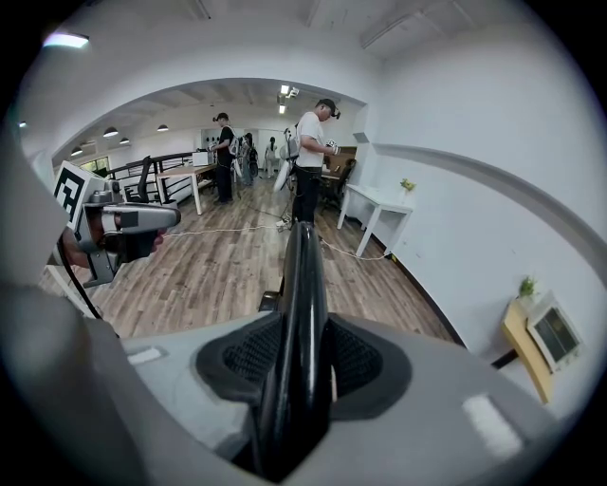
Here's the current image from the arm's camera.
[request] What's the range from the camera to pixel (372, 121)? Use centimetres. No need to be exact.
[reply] Roughly 181 cm.
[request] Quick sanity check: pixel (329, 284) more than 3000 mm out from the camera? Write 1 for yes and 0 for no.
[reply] 0
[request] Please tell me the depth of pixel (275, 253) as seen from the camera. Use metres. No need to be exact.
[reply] Close to 1.67 m.
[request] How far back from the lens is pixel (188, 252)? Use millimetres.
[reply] Estimated at 1431 mm.
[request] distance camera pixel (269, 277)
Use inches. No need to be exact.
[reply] Around 54 in.
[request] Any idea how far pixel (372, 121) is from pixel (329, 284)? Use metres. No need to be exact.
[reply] Just about 2.63 m.
